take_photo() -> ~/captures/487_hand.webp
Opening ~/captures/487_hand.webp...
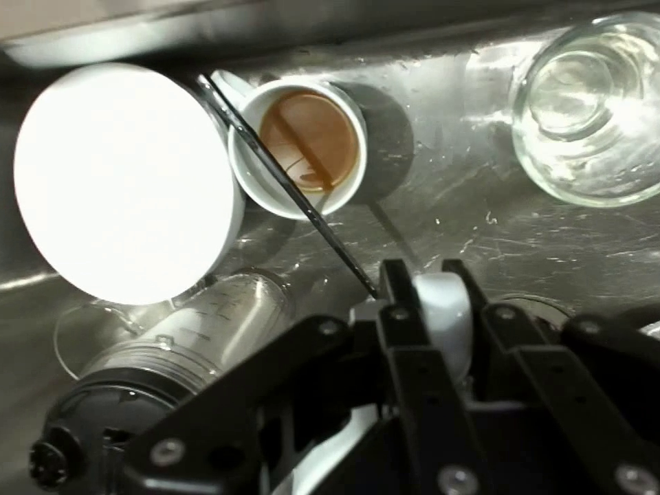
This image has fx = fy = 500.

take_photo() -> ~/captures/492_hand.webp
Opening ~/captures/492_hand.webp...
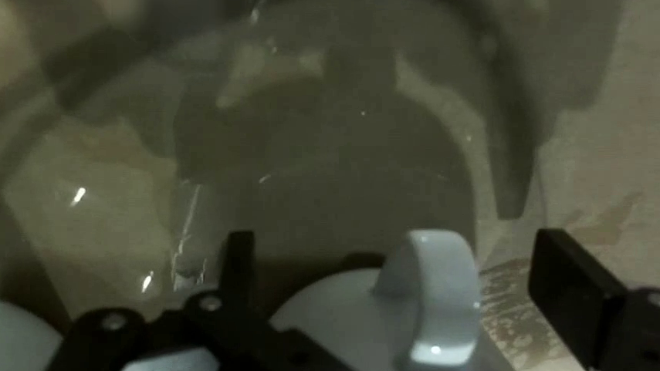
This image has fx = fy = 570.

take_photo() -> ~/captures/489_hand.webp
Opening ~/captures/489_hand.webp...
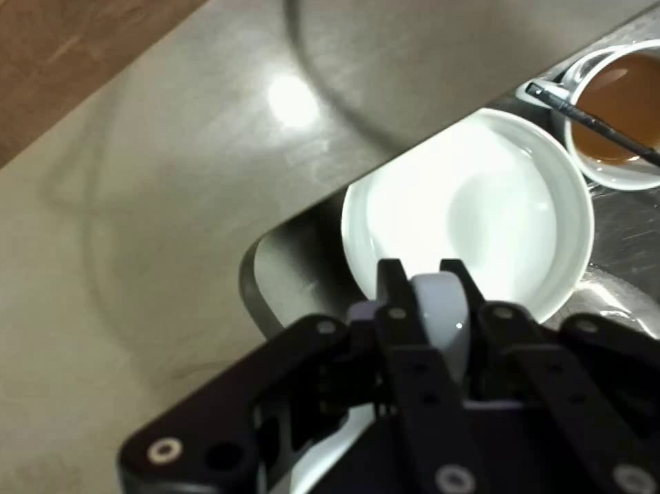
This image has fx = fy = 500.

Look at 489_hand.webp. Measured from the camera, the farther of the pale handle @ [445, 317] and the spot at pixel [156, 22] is the spot at pixel [156, 22].
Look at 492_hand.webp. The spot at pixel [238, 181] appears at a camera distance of 16.6 cm.
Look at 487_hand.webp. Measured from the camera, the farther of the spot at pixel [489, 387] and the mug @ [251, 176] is the mug @ [251, 176].
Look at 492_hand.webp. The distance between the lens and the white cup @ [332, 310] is 15.6 cm.
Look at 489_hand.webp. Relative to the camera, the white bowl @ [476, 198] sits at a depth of 32.5 cm.
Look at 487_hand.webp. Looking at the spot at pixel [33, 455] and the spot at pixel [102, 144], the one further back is the spot at pixel [102, 144].
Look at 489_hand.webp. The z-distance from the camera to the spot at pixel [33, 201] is 25.4 cm.
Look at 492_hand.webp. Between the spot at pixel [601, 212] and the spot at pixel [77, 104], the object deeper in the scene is the spot at pixel [601, 212].
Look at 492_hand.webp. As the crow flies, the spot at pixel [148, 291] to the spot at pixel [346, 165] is 7.5 cm.
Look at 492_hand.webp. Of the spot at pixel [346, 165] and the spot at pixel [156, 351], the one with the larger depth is the spot at pixel [346, 165].
